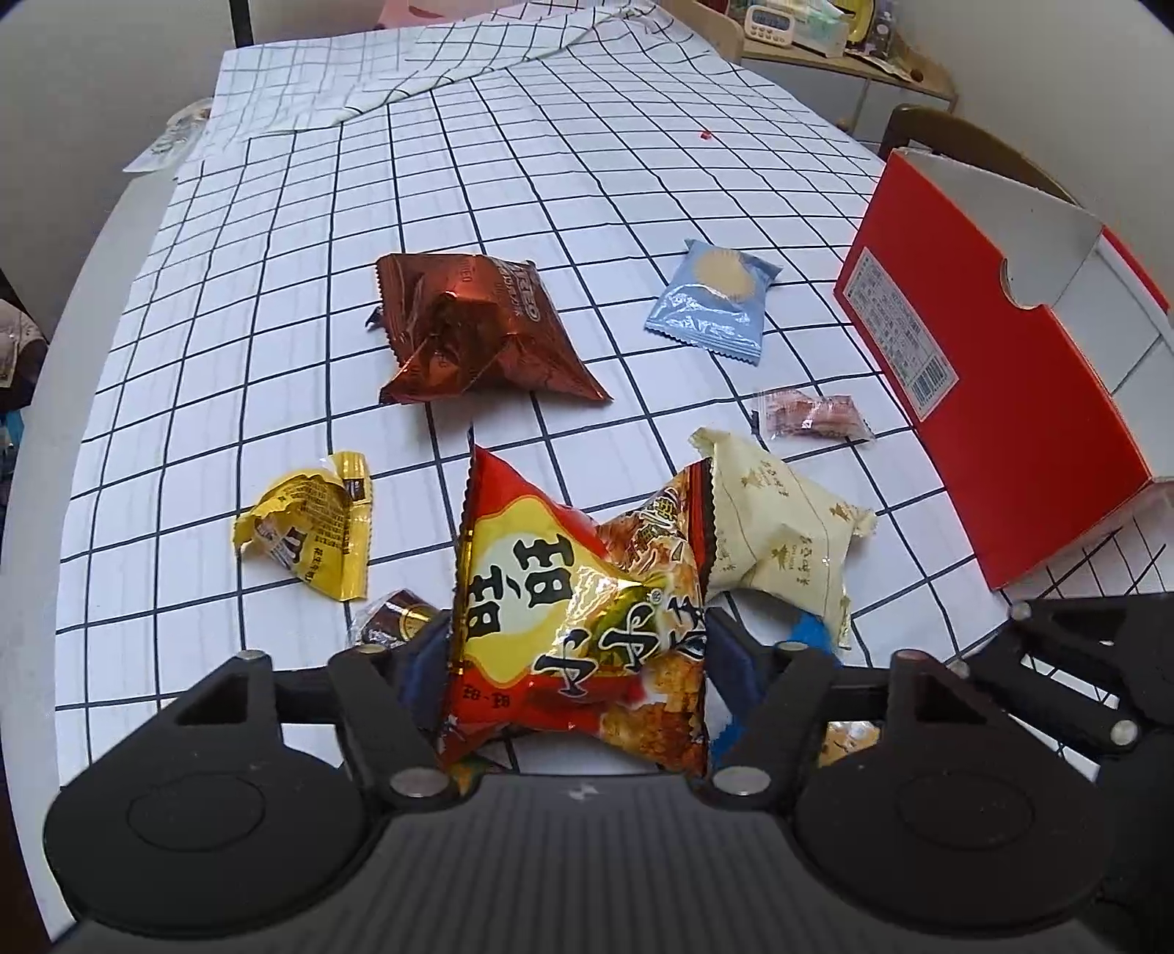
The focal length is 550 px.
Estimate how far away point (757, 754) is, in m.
0.065
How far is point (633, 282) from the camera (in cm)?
29.7
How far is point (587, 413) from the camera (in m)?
0.247
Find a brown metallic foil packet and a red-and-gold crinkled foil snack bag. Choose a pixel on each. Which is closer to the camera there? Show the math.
Brown metallic foil packet: pixel (467, 323), depth ≈ 20.4 cm
Red-and-gold crinkled foil snack bag: pixel (577, 621), depth ≈ 13.1 cm
Compare the depths: 13.1 < 20.4
Answer: red-and-gold crinkled foil snack bag
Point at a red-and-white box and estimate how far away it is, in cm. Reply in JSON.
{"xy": [1021, 336], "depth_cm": 17.4}
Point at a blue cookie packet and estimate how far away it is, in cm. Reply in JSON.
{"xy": [715, 310], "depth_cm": 27.5}
